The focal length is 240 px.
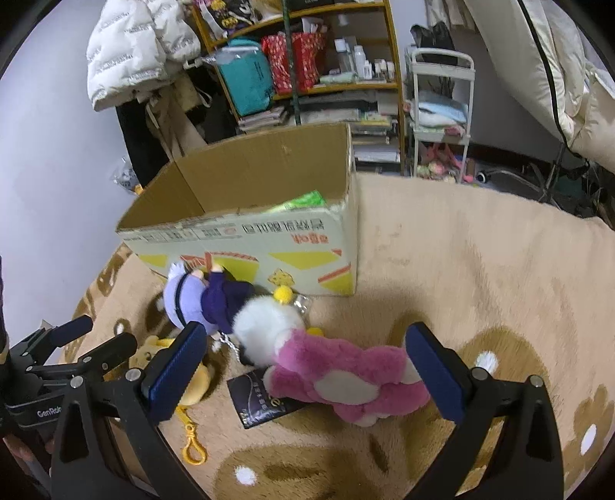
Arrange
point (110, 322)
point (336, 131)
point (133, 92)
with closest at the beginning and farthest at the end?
1. point (336, 131)
2. point (110, 322)
3. point (133, 92)

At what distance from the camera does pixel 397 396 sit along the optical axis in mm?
126

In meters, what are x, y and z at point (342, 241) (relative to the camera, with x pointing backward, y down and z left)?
(-0.160, -0.009, -0.025)

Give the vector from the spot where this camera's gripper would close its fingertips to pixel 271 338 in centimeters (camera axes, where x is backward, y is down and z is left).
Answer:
(-3.4, 2.4, 2.6)

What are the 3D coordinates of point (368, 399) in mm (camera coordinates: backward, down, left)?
(-132, 95, -41)

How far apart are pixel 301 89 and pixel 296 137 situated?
26.61 inches

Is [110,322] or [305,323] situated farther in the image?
[110,322]

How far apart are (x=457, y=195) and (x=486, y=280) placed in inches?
5.44

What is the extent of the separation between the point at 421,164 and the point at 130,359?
3.355 feet

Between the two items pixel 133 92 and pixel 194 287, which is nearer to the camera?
pixel 194 287

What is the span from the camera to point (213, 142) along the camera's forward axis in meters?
0.997

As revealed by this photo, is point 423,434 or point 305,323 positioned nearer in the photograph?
point 423,434

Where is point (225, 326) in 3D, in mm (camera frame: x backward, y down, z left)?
(-197, 63, 72)

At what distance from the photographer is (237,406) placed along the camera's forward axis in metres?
0.159

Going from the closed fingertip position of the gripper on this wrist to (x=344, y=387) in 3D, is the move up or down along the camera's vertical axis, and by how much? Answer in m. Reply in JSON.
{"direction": "down", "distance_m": 0.047}

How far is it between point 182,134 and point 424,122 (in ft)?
3.155

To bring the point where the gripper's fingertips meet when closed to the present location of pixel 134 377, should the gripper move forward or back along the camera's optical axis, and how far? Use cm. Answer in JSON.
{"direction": "back", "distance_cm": 7.0}

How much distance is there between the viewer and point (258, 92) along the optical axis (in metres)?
0.736

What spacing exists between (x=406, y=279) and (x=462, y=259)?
70mm

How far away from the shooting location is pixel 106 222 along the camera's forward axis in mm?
878

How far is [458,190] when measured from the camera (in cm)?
27.8

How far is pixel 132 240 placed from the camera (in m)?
0.200

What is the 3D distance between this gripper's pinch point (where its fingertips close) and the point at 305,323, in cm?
8.9

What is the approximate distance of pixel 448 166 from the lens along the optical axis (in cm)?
79.3

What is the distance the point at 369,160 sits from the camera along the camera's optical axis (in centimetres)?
90.9

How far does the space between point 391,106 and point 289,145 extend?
0.759 m

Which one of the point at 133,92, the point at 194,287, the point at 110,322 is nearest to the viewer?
the point at 194,287
